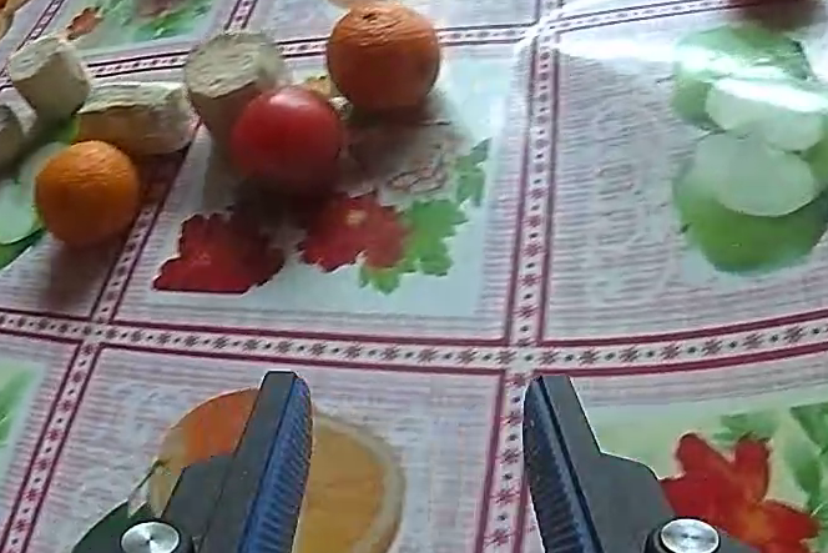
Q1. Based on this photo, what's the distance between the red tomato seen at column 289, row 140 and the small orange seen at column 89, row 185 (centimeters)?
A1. About 6.5 centimeters apart.

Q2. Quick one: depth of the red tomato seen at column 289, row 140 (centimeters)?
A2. 21.2 centimeters or so.

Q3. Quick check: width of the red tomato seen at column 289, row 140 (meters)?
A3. Probably around 0.032 meters.

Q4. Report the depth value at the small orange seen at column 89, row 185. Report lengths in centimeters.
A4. It's 21.9 centimeters away.

